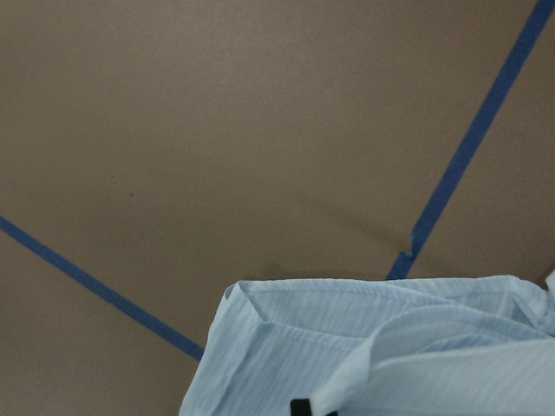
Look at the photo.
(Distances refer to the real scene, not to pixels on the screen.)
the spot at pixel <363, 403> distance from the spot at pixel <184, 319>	5.2 inches
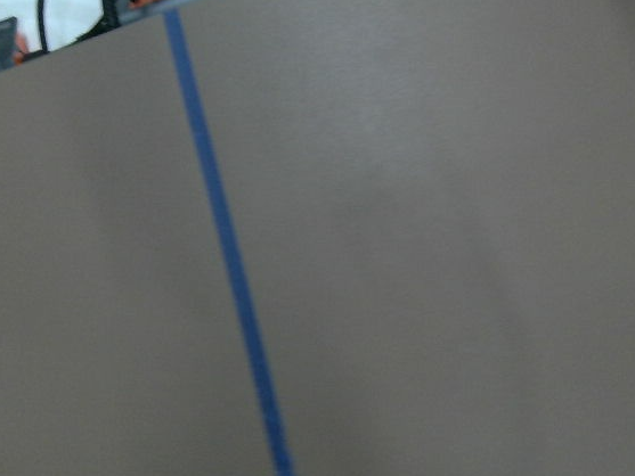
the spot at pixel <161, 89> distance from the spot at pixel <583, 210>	10.1 inches
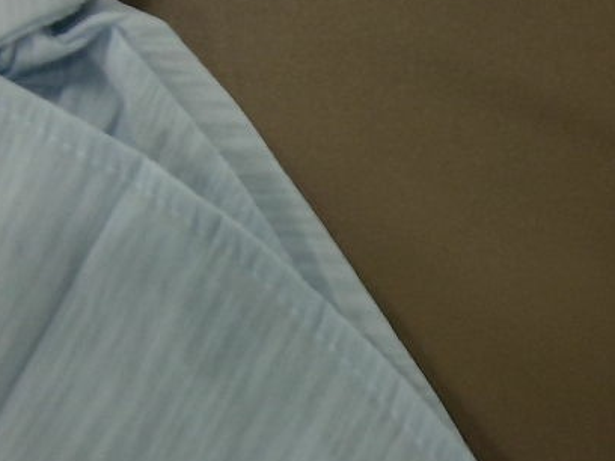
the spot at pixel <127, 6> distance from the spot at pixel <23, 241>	2.3 inches
